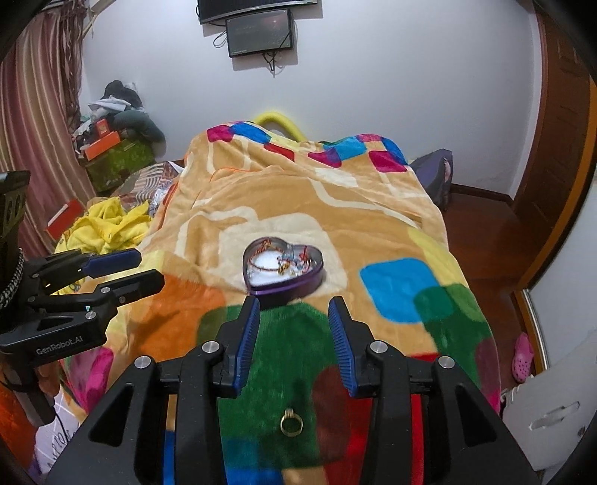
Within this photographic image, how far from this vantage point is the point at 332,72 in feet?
3.555

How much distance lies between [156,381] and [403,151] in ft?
5.573

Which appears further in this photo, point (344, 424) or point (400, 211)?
point (400, 211)

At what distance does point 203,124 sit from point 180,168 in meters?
0.685

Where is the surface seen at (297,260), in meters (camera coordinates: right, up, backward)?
(0.008, -0.017, -0.289)

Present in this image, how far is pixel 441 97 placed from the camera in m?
1.018

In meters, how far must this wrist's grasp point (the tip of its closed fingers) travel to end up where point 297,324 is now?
0.115

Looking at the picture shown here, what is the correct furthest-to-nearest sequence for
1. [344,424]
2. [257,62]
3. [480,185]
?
[480,185]
[257,62]
[344,424]

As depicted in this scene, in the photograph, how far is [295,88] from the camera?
119.3cm

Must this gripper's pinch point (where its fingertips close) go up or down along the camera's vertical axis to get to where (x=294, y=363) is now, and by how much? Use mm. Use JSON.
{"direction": "down", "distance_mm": 76}

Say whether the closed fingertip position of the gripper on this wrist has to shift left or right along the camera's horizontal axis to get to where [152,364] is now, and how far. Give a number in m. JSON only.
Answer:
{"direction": "left", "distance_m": 0.051}

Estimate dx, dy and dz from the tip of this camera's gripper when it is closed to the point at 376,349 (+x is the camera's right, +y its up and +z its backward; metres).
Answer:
(0.030, -0.001, 0.055)

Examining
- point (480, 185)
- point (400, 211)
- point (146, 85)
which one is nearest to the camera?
point (400, 211)

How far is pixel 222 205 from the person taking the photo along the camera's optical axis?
1.360ft

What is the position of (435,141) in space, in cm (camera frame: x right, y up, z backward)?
(100.1, 73.0, -125.4)

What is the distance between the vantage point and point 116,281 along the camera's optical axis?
0.413 ft

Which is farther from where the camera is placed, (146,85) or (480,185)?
(480,185)

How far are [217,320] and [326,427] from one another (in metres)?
0.165

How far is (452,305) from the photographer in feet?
0.763

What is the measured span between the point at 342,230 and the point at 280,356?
0.215 meters

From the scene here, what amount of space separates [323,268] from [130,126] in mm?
1768

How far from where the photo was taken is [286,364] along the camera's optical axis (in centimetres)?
20.3

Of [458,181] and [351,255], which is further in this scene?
[458,181]

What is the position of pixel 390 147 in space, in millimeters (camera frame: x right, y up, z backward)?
(341, 340, -687)

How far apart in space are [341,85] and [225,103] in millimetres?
774

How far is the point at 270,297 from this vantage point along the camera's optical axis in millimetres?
248

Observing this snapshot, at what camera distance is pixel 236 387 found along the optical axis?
2.53 inches
